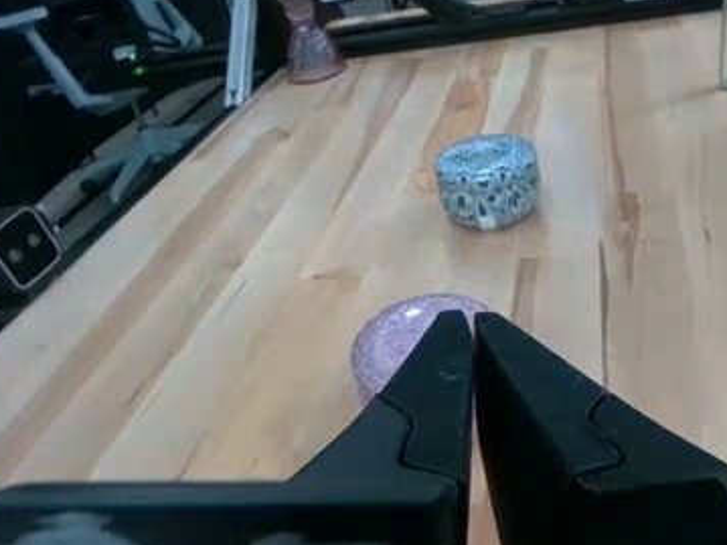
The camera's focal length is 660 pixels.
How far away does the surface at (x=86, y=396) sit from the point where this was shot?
35.5 centimetres

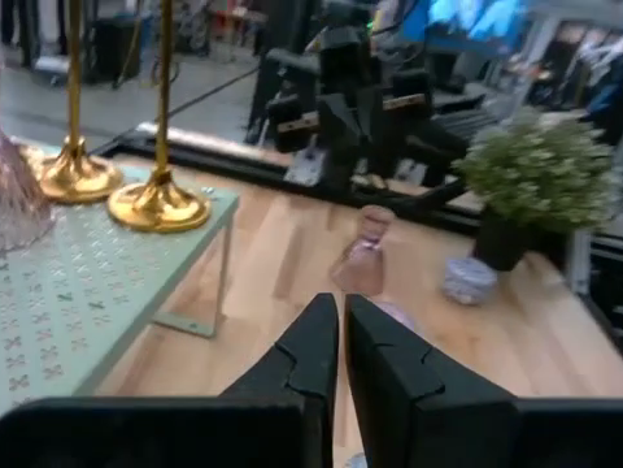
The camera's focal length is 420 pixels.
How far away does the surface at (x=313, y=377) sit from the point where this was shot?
6.4 centimetres

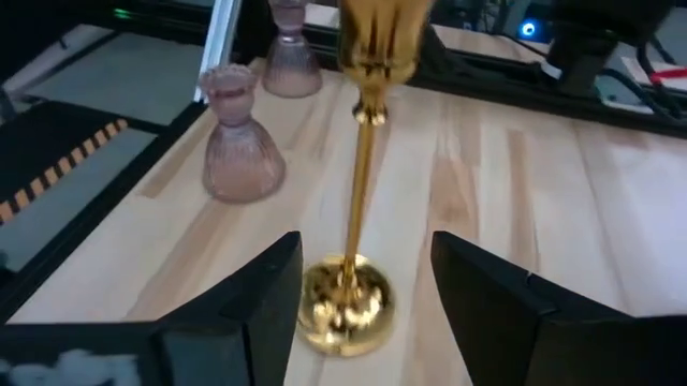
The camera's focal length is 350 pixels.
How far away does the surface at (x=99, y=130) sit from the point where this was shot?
155.2 centimetres

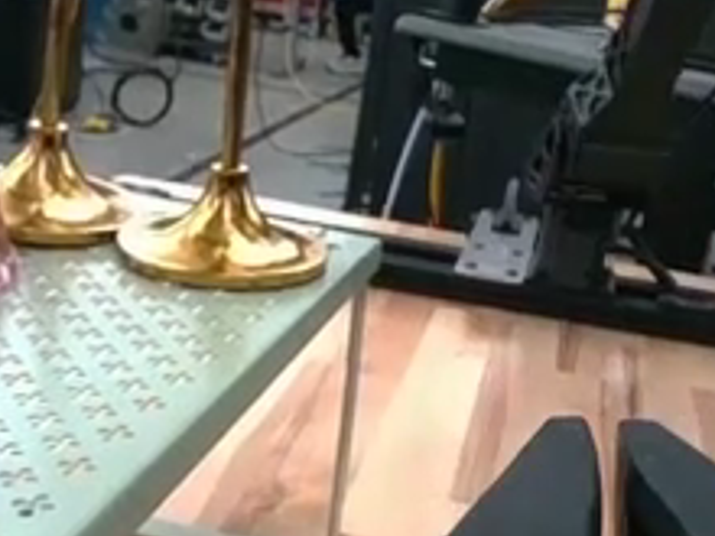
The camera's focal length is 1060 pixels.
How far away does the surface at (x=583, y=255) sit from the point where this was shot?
72.9 centimetres

